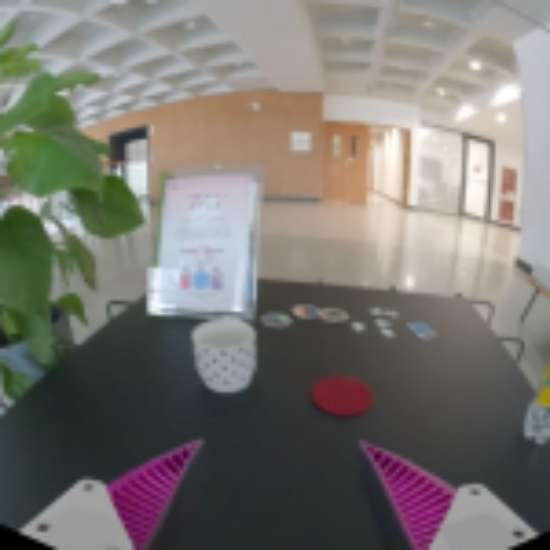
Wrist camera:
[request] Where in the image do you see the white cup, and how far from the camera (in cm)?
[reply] (225, 357), 40.8 cm
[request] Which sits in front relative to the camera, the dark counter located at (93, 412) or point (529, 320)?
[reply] The dark counter located at (93, 412).
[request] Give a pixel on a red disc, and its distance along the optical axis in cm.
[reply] (342, 390), 43.6 cm
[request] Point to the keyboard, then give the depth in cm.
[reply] Not visible.
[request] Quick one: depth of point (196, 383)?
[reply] Approx. 45.3 cm.
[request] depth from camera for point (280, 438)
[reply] Approx. 35.0 cm.
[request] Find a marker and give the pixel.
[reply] Marker not visible.
